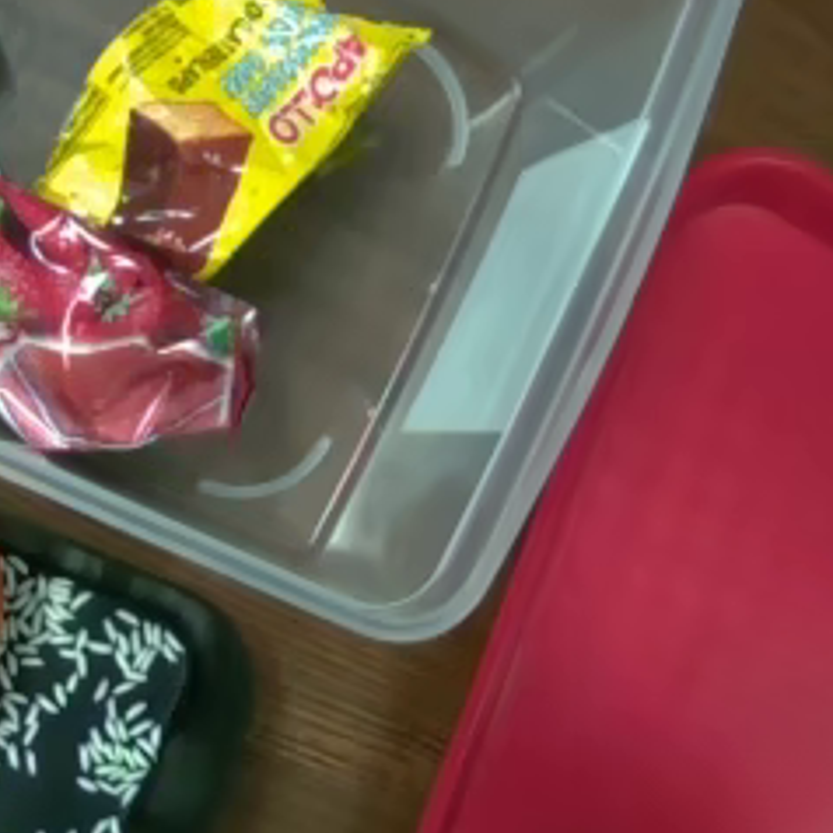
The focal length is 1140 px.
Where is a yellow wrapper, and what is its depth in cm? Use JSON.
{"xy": [243, 71], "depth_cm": 27.7}
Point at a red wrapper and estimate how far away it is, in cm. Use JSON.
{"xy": [103, 348], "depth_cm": 26.1}
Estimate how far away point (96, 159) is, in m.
0.272
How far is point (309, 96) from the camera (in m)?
0.279
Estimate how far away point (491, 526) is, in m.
0.228
